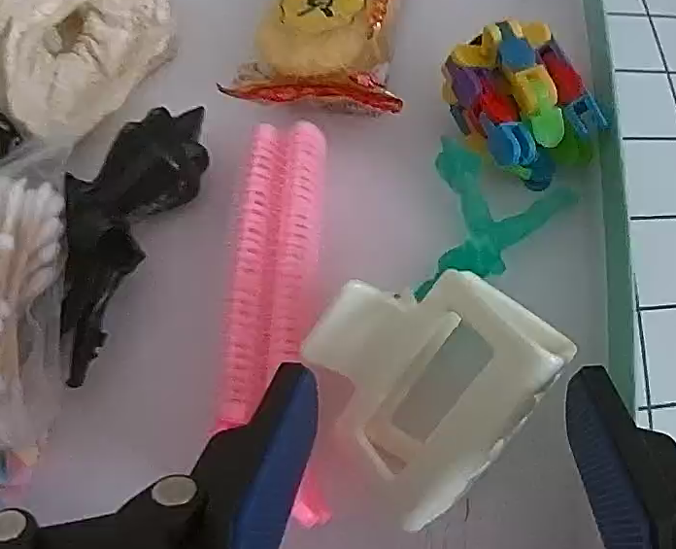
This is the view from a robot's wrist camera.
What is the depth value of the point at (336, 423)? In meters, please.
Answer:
0.144
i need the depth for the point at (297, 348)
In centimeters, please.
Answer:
14.5
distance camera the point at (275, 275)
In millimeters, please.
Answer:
152
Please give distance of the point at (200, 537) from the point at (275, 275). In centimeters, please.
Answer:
8.4
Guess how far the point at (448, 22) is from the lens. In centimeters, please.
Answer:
19.8
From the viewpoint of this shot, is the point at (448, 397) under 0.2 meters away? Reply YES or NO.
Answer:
YES.
